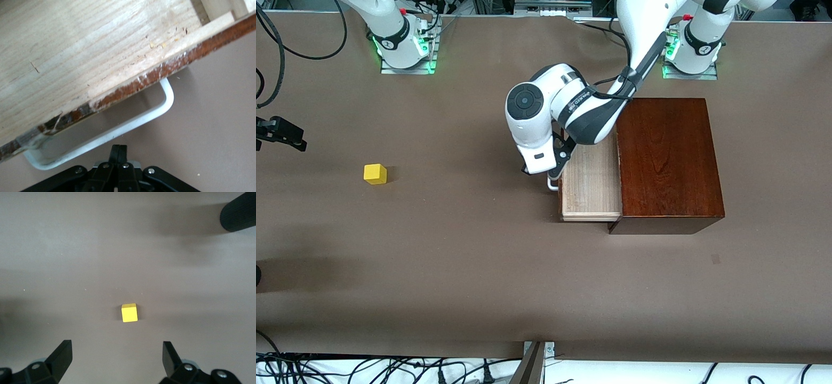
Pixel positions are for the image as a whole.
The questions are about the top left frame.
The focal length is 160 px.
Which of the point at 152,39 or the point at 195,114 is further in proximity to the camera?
the point at 195,114

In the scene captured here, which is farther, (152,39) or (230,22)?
(152,39)

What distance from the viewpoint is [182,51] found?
10.3 cm

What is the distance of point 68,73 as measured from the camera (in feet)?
0.586

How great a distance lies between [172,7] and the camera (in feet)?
0.525

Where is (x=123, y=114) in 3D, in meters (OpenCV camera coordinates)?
(-0.011, 0.031, 0.295)

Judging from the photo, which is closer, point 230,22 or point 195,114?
point 230,22

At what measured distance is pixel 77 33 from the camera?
0.565 feet

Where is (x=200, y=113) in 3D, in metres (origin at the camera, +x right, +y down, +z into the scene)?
(0.130, 0.028, 0.280)

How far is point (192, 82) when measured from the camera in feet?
0.906

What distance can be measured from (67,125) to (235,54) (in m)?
0.289

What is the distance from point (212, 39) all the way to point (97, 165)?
139 mm

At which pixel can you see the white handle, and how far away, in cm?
(132, 124), 15.2 cm

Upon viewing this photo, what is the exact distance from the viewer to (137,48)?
169 millimetres

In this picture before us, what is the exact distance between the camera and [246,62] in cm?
26.5

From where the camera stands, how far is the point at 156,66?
0.344 feet

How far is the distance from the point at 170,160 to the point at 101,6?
27.6 centimetres

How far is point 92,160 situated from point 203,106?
0.240 meters
